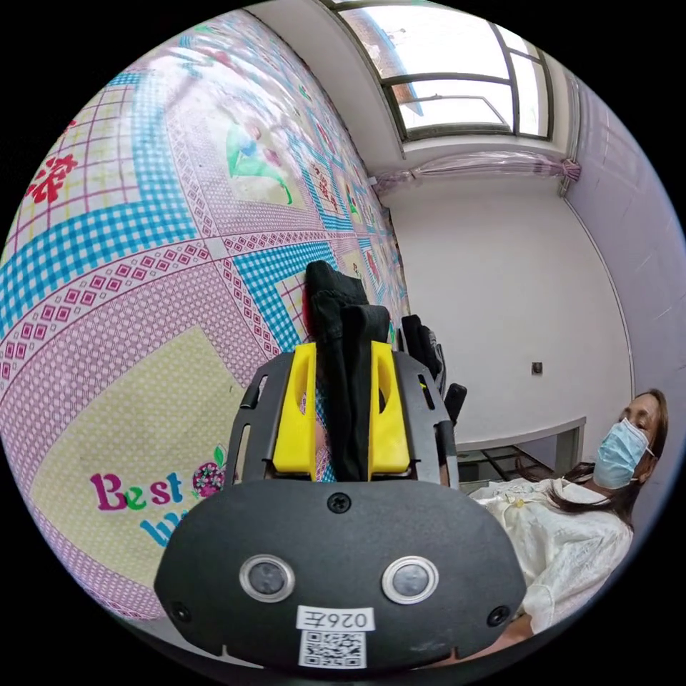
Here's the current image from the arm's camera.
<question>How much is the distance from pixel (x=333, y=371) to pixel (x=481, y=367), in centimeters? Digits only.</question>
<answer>159.5</answer>
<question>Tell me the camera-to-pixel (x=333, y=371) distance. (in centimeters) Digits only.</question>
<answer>26.2</answer>
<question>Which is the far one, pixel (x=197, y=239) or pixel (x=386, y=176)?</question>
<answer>pixel (x=386, y=176)</answer>
